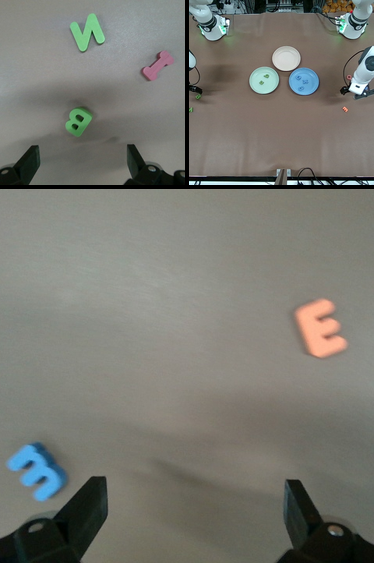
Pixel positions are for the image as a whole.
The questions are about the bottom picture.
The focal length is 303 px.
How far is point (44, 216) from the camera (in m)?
0.194
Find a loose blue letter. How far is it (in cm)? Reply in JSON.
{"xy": [38, 469], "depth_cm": 20.6}
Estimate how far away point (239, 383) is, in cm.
19.6
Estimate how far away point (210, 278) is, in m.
0.191
